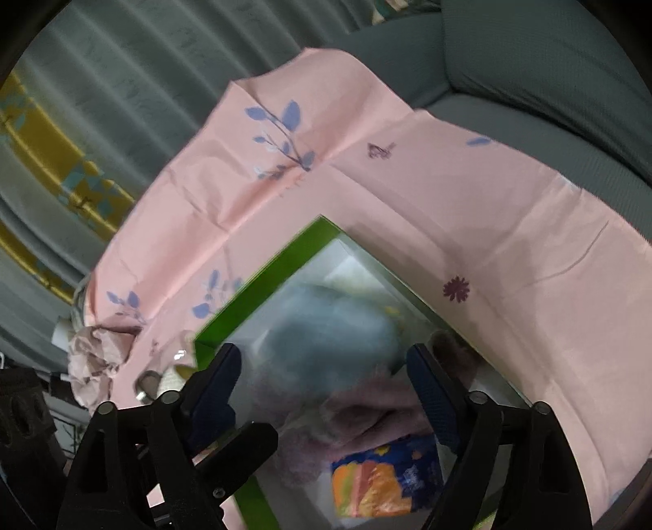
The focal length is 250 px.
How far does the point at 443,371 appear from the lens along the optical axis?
0.279 feet

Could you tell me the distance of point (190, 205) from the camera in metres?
0.460

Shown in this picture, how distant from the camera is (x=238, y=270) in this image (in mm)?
392

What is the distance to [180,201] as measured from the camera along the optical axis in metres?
0.454

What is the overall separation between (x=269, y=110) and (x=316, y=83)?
0.355 feet

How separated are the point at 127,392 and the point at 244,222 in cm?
50.5

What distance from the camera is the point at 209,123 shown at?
16.50 inches

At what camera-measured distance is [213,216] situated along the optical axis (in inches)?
19.12

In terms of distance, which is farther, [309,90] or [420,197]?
[309,90]

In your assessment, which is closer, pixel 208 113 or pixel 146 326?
pixel 146 326

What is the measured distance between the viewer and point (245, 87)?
0.374 m

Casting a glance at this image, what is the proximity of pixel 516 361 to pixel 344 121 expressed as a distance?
475 mm

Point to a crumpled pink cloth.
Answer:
[93,358]

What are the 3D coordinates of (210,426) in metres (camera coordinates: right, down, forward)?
(-0.042, 0.054, 0.074)

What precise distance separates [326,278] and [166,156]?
0.861 m

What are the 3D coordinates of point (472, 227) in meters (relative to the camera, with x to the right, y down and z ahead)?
(0.159, -0.055, 0.231)

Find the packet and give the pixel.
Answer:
[379, 481]

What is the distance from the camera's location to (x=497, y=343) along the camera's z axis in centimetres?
16.5

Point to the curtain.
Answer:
[122, 61]

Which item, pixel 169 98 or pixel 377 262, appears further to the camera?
pixel 169 98
